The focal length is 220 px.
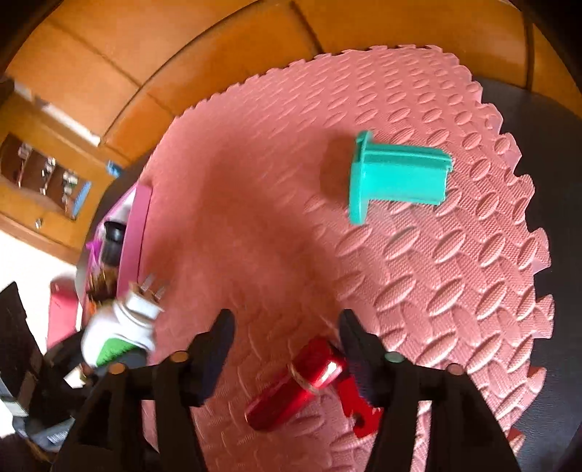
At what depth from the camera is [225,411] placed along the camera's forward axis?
0.442ft

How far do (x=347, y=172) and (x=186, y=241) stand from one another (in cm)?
16.9

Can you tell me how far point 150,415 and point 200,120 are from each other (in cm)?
44.9

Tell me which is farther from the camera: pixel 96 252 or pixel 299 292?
pixel 96 252

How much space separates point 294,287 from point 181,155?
0.293 m

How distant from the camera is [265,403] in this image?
10.2 centimetres

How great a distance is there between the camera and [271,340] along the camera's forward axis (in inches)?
5.55

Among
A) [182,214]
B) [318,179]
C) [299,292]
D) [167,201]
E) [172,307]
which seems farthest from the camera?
[167,201]

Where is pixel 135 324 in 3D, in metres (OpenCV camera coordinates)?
(-0.095, 0.045, 0.112)

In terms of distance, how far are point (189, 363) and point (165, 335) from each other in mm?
146

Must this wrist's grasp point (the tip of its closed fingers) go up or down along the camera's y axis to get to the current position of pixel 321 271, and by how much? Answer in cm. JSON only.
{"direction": "up", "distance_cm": 2.5}

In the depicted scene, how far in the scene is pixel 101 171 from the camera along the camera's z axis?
4.646ft

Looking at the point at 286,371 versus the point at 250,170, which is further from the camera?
the point at 250,170

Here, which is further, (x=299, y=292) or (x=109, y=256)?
(x=109, y=256)

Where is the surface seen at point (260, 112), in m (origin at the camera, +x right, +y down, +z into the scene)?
(-0.032, -0.179, 0.243)

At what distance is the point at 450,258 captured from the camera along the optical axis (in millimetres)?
107

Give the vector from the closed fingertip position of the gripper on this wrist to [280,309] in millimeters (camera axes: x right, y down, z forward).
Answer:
(-5, 1, 16)

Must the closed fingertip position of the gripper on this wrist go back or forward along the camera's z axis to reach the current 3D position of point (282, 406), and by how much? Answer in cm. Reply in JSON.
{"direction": "back", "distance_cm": 3.1}

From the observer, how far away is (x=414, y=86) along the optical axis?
0.154 m

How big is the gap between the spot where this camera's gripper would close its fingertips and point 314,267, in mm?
36

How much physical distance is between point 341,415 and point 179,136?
0.467 m

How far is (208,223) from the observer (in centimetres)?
20.9

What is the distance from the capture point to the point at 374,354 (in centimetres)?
7.4

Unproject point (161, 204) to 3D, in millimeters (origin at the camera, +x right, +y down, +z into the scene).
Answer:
(-175, -69, 275)

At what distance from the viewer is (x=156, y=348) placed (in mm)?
189

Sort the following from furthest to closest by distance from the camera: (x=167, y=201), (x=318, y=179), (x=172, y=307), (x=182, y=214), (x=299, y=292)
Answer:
(x=167, y=201) > (x=182, y=214) > (x=172, y=307) > (x=318, y=179) > (x=299, y=292)

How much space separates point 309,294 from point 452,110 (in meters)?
0.208
